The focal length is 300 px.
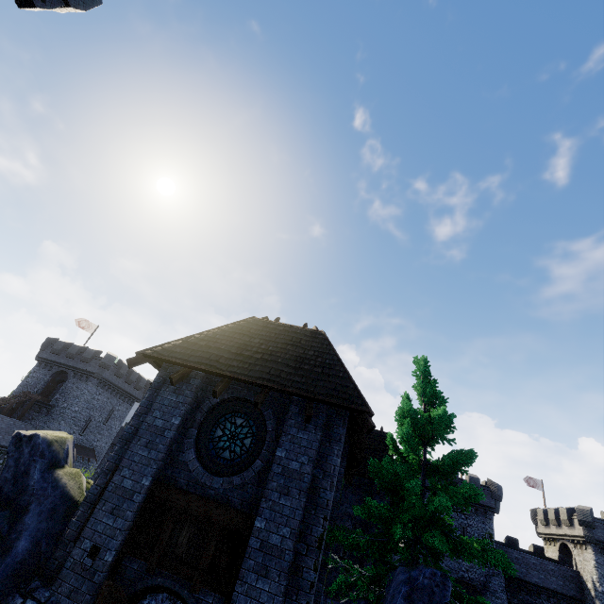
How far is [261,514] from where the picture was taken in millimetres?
6910

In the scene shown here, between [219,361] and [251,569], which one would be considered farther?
[219,361]

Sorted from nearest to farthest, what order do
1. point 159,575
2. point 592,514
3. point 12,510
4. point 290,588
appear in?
point 290,588, point 159,575, point 12,510, point 592,514

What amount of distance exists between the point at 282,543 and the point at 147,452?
13.3ft

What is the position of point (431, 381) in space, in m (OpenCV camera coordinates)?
(4.99, 3.07, 11.62)

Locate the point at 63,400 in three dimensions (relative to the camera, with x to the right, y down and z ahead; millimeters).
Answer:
(-29615, 12256, 37531)

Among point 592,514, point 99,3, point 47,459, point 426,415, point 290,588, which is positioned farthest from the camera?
point 592,514

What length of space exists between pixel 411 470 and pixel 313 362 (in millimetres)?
4317

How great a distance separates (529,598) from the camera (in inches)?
1351

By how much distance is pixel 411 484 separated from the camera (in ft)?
26.5

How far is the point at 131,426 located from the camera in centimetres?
852

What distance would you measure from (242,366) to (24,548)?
6.11m

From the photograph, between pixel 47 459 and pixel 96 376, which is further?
pixel 96 376

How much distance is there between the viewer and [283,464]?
747 cm

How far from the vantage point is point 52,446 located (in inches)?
335

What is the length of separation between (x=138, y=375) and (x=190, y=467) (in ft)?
142

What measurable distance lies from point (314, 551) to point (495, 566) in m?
4.89

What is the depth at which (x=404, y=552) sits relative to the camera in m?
8.57

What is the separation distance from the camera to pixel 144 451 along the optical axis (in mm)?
7910

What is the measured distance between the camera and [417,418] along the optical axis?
1045cm

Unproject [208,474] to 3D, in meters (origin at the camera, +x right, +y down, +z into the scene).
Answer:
(-2.40, 4.41, 7.73)

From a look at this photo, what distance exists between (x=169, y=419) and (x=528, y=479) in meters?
57.6

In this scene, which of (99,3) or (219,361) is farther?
(99,3)
